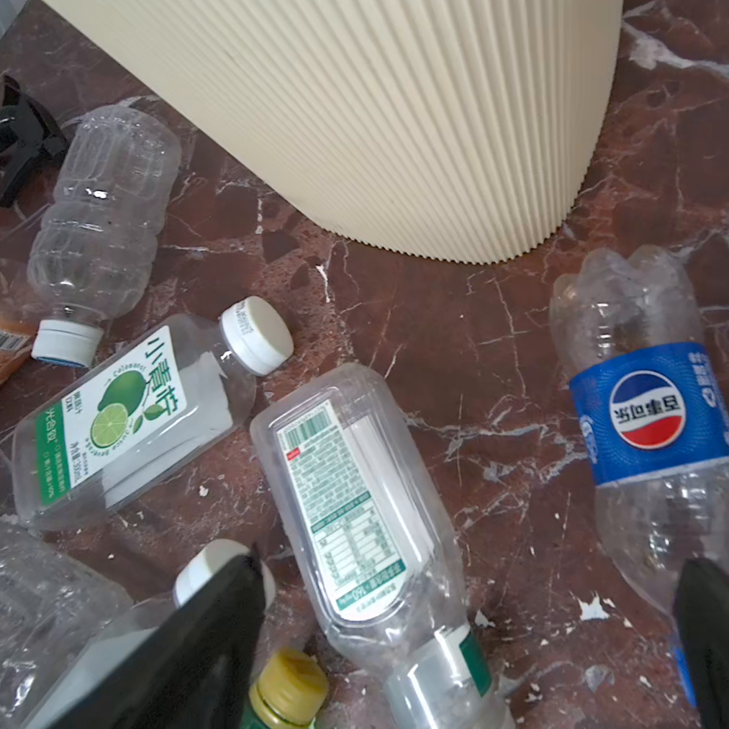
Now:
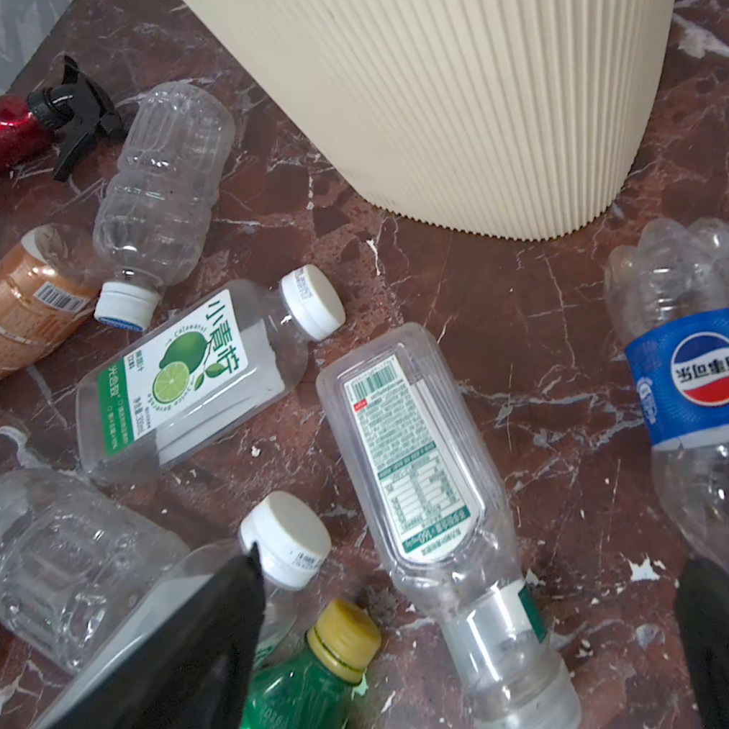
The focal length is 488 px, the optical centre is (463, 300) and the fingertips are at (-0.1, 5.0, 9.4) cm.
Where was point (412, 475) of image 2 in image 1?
[346, 527]
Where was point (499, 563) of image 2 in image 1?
[448, 605]
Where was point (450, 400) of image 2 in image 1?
[396, 437]
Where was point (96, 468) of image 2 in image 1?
[34, 518]
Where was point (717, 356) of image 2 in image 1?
[654, 396]
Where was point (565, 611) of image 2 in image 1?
[514, 653]
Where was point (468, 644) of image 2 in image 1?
[409, 699]
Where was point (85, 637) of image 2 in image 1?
[14, 705]
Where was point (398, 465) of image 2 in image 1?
[331, 517]
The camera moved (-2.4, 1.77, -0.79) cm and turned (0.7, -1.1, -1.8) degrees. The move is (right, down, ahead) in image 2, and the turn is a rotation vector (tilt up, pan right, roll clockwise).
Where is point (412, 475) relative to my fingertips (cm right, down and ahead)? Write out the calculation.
In image 1: (346, 527)
Lens distortion: small
Without the rotation = (346, 527) rotated by (-0.7, 1.1, 1.8) degrees = (348, 530)
Parallax in x = 348 - 412 = -64 px
Pixels from centre = 348 - 463 = -115 px
Depth = (focal length * move right - pixels from centre * move ahead) / parallax = (488 * (-2.4) - (-115) * (-0.79)) / (-64) = (-1171.2 - 90.85) / (-64) = -1262.05 / (-64) = 19.7 cm
Right of the camera ≈ -2.0 cm
Down from the camera ≈ 6.6 cm
Offset = (right, down, depth) - fingertips = (-2.0, 6.6, 19.7) - (-0.1, 5.0, 9.4) = (-1.9, 1.6, 10.3) cm
Is that point where the fingertips would close? no
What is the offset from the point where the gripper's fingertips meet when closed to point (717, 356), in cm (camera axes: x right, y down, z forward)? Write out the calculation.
In image 1: (654, 396)
Lens distortion: small
Without the rotation = (654, 396) rotated by (-0.7, 1.1, 1.8) degrees = (662, 409)
Parallax in x = 662 - 717 = -55 px
Pixels from centre = 662 - 463 = 199 px
Depth = (focal length * move right - pixels from centre * move ahead) / parallax = (488 * (-2.4) - 199 * (-0.79)) / (-55) = (-1171.2 - (-157.21)) / (-55) = -1013.99 / (-55) = 18.4 cm
Right of the camera = (x - centre x) * depth / focal length = (717 - 463) * 18.4 / 488 = 9.6 cm
Down from the camera = (y - centre y) * depth / focal length = (356 - 300) * 18.4 / 488 = 2.1 cm
Offset = (right, down, depth) - fingertips = (9.6, 2.1, 18.4) - (-0.1, 5.0, 9.4) = (9.7, -2.9, 9.0) cm
Is that point where the fingertips would close? no
